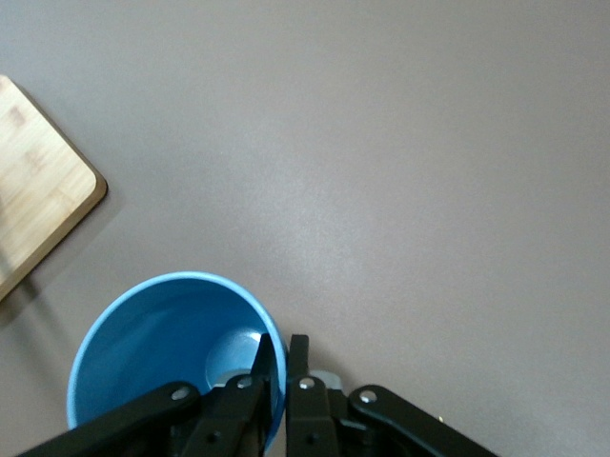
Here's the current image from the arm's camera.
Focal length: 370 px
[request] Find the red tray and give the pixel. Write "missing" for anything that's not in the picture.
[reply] missing
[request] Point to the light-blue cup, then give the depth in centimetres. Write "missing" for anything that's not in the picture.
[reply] (152, 352), 17.1 centimeters
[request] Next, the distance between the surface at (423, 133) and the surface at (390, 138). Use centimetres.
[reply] The distance is about 2.3 centimeters.
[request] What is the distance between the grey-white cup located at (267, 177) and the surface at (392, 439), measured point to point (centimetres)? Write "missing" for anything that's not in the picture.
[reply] missing
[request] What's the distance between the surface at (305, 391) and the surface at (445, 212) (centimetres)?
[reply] That's roughly 17.1 centimeters.
